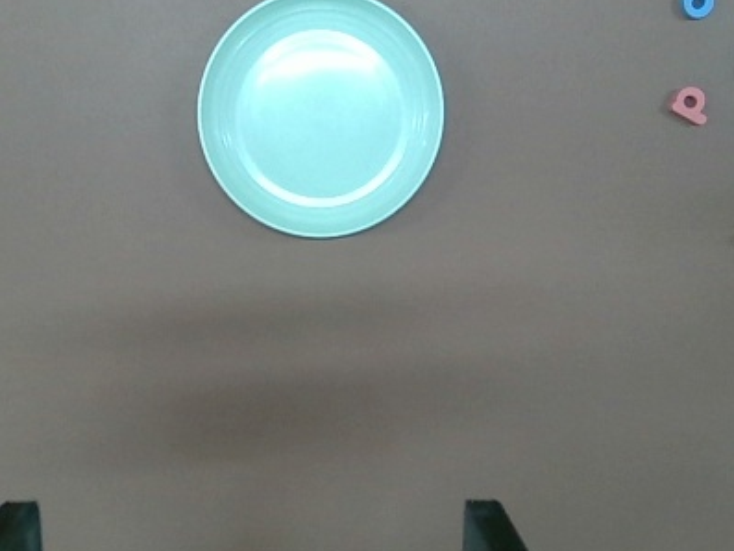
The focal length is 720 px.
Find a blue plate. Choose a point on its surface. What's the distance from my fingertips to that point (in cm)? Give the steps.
Where the fingertips would meet: at (255, 515), depth ≈ 16.4 cm
Blue plate: at (320, 89), depth ≈ 59.1 cm
Ahead = object depth - fingertip depth = 59.1 - 16.4 = 42.7 cm
Right of the fingertips ≈ 2.7 cm
Down from the fingertips ≈ -19.0 cm
Straight-line distance = √(ahead² + right² + down²) = √(42.7² + 2.7² + (-19.0)²) = 46.8 cm
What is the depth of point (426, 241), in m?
0.619
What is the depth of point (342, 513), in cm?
66.0
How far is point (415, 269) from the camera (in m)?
0.623
